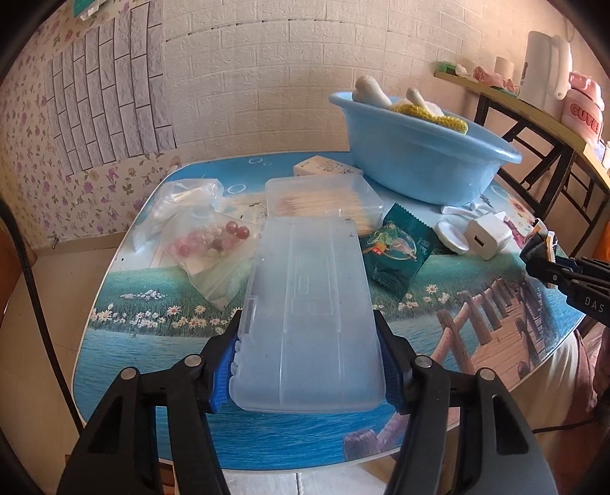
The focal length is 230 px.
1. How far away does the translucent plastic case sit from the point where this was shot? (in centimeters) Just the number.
9.5
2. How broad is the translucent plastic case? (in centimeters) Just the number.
5.6
